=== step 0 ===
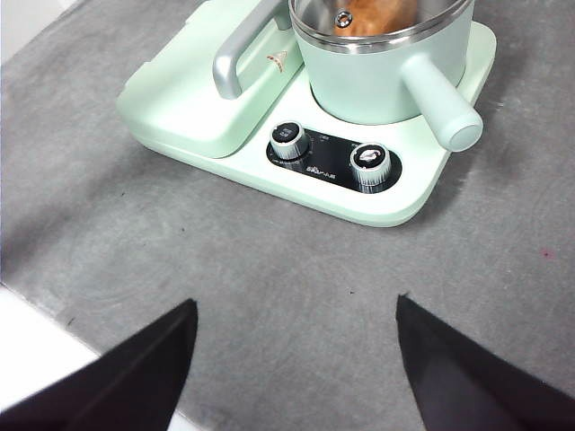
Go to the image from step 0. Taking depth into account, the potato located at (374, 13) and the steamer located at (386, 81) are 6.0 centimetres apart.
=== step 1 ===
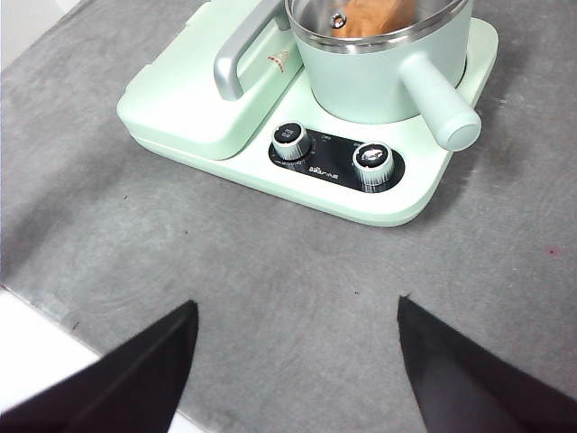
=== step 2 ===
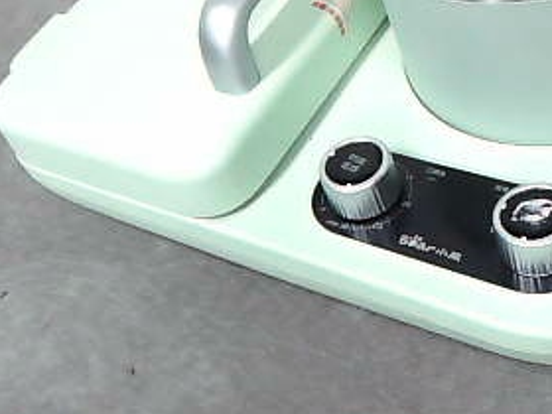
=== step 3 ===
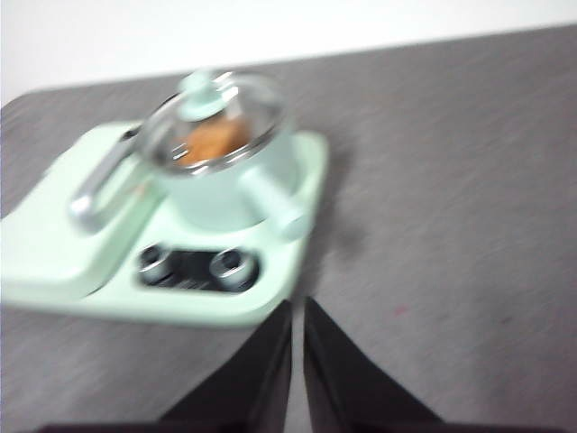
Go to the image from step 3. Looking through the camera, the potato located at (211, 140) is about 40.0 centimetres away.
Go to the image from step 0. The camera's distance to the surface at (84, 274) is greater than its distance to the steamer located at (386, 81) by 11.1 centimetres.
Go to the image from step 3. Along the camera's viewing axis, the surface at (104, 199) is 42.1 centimetres out.
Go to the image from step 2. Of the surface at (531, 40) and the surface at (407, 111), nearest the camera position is the surface at (531, 40).
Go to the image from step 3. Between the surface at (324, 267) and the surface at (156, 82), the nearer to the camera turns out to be the surface at (324, 267).
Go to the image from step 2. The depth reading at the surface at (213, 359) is 43.8 centimetres.
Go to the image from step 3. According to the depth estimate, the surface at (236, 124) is 41.6 centimetres from the camera.
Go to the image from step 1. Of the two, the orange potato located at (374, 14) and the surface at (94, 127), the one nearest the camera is the orange potato located at (374, 14).
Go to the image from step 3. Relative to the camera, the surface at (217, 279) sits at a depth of 37.6 centimetres.
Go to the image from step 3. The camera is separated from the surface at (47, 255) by 40.6 centimetres.
